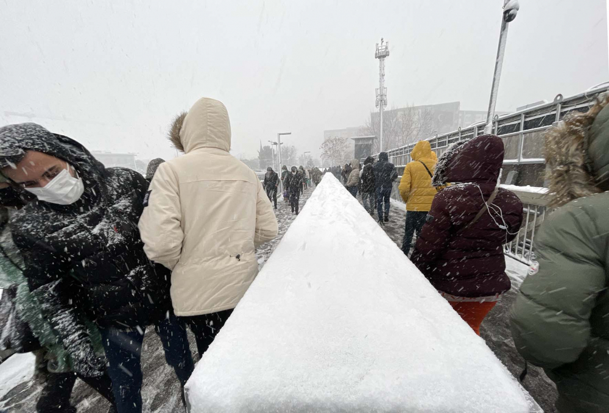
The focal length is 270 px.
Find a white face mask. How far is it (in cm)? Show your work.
Location: (60, 189)
Opposite edges: (25, 190), (84, 185)
Size in pixels = √((84 − 25)² + (190 − 185)²) = 59 px
True size ≈ 15.0 cm
Distance = focal length × true size ÷ size in pixels = 270 × 15.0 ÷ 59 = 68.6 cm
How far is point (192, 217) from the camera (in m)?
0.725
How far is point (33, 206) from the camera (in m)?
0.682
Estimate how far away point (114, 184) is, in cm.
76.8
